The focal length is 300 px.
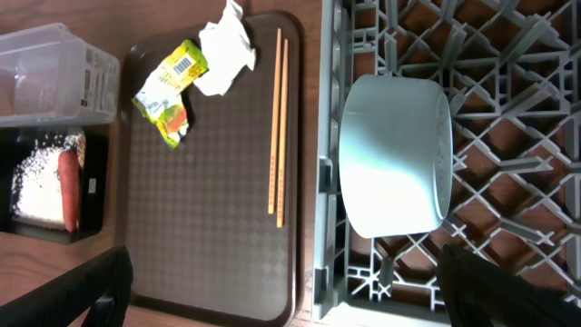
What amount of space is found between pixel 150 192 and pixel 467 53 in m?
0.451

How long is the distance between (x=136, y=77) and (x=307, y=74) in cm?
29.0

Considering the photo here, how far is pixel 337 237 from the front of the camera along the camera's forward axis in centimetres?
31.1

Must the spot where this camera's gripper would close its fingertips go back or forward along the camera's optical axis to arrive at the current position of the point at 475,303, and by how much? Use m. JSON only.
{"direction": "back", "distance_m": 0.024}

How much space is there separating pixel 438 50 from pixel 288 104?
17.8 centimetres

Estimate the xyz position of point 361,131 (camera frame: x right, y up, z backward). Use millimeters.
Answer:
(42, 18, -168)

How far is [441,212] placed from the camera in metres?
0.176

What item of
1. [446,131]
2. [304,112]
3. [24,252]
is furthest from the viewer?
[24,252]

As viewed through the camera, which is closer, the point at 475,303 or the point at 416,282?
the point at 475,303

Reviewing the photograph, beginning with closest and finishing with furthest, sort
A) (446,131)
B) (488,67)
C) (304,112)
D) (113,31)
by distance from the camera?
(446,131), (488,67), (304,112), (113,31)

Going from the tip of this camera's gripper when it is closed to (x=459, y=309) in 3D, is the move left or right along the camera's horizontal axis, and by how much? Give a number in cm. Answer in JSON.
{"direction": "right", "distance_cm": 4.7}

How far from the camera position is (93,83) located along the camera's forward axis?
17.46 inches

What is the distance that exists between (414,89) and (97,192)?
493 mm

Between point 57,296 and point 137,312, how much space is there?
1.474 feet

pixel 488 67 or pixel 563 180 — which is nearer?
pixel 563 180

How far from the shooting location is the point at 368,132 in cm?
16.7

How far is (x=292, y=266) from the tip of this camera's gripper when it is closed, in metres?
0.278

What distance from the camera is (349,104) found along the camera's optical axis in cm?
17.7

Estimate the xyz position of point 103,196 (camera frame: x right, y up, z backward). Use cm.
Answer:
(-30.2, -5.7, -48.2)

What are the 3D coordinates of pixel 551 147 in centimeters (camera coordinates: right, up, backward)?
(24.1, 1.3, -26.6)

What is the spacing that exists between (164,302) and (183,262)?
0.223ft

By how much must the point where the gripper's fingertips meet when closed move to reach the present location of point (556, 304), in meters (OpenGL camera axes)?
(0.047, 0.010, 0.043)

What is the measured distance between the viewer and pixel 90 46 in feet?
1.434

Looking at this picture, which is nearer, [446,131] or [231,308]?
[446,131]

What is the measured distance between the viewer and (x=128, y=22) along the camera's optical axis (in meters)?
0.495

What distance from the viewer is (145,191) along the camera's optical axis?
17.80 inches

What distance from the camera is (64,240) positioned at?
1.529ft
